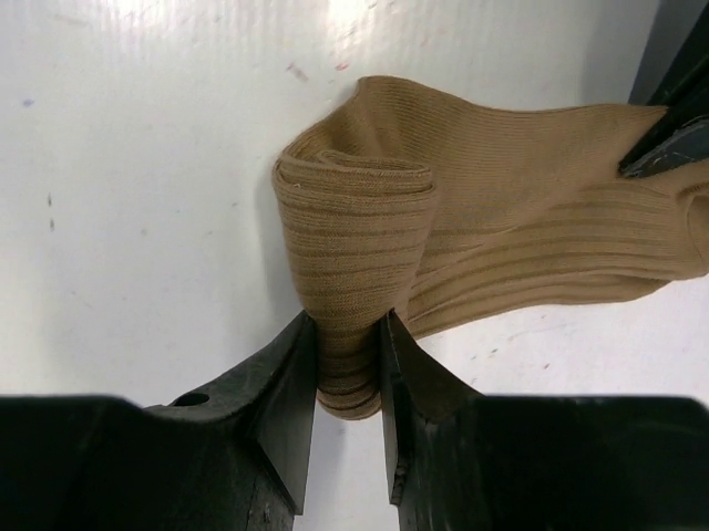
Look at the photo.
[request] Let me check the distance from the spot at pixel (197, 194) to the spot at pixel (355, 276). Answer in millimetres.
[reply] Around 61 millimetres.
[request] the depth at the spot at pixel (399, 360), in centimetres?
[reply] Roughly 9.7 centimetres.
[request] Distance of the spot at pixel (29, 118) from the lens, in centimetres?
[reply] Maybe 12.6 centimetres.
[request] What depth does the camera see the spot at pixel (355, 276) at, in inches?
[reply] Looks like 5.1 inches.
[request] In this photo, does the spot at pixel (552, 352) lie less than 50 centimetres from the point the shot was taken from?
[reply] Yes.
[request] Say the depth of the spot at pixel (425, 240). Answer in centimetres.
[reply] Looks like 14.0 centimetres.
